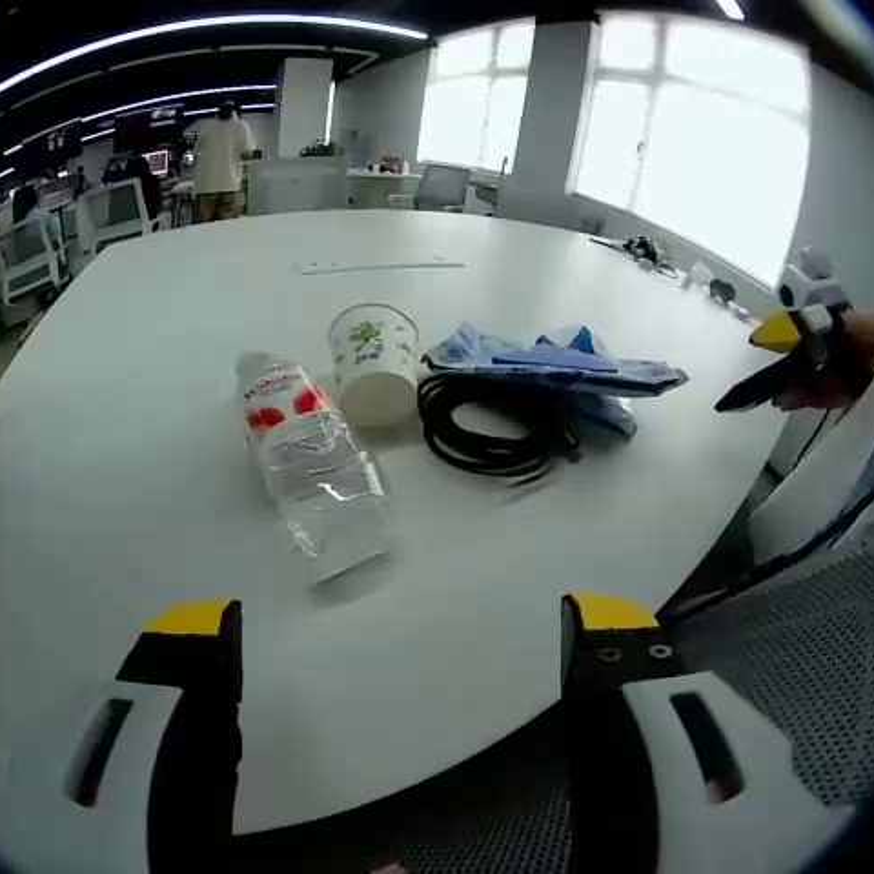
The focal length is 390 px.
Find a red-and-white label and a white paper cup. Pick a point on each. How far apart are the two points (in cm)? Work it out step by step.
Red-and-white label: pixel (283, 396), depth ~ 20.7 cm
White paper cup: pixel (372, 335), depth ~ 26.3 cm
Offset in the image plane ~ 6.6 cm
Depth offset = 26.3 - 20.7 = 5.6 cm
Total distance = sqrt(offset in the image plane**2 + depth offset**2) = sqrt(6.6**2 + 5.6**2) = 8.7 cm
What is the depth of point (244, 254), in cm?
60.1
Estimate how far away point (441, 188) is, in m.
2.76
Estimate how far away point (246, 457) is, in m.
0.24
